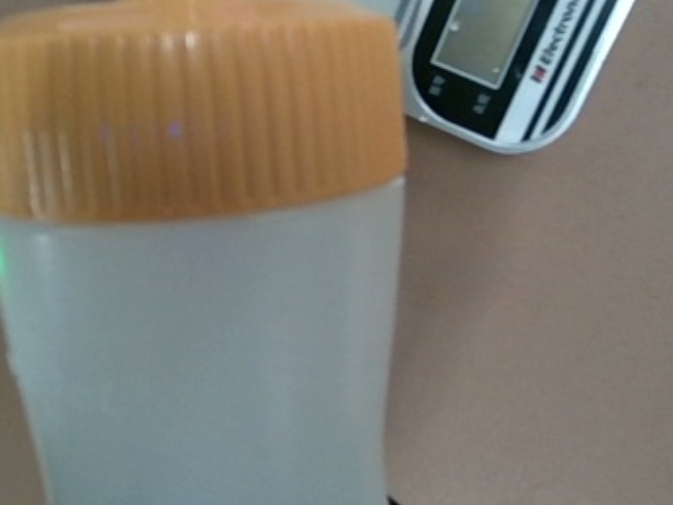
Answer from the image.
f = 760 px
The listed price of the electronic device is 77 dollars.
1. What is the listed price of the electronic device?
It is listed at 77 dollars.
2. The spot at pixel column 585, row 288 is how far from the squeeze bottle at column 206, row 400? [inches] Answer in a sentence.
That's roughly 8.1 inches.
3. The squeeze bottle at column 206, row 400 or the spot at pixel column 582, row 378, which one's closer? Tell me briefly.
The squeeze bottle at column 206, row 400, I think.
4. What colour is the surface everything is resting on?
The surface is a plain brown.
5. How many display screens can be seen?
Just one.
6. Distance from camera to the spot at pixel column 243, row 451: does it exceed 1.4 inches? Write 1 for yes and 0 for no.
1
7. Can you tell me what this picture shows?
A translucent plastic container with a ridged lid stands close to the camera on a brownish surface, with part of a device with a small display behind it.
